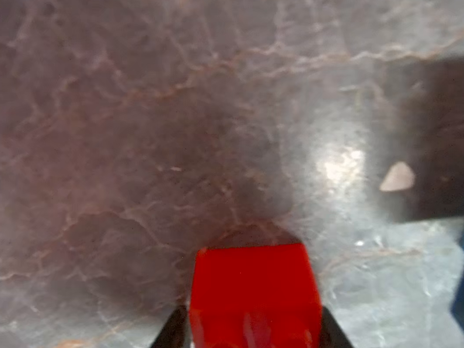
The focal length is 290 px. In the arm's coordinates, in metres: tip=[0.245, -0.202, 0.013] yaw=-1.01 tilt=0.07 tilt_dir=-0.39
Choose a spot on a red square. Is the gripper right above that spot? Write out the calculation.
Red square: at (254, 308)
Where the gripper would land: (250, 323)
Gap right in the picture ≈ 0.001 m
Gap up in the picture ≈ 0.026 m
Picture right, in the arm's axes = (cos(yaw), sin(yaw)) = (cos(-1.01), sin(-1.01)) = (0.532, -0.847)
Picture up, in the arm's axes = (-sin(yaw), cos(yaw)) = (0.847, 0.532)
Move = gap right × picture right + gap up × picture up = 0.001 × (0.532, -0.847) + 0.026 × (0.847, 0.532) = (0.023, 0.013) m
Goal = tip + move = (0.245, -0.202) + (0.023, 0.013) = (0.268, -0.189) m
Length of the move = √(0.023² + 0.013²) = 0.026 m
Lined up (within 0.02 m)? 0.026 ≥ 0.02, so no
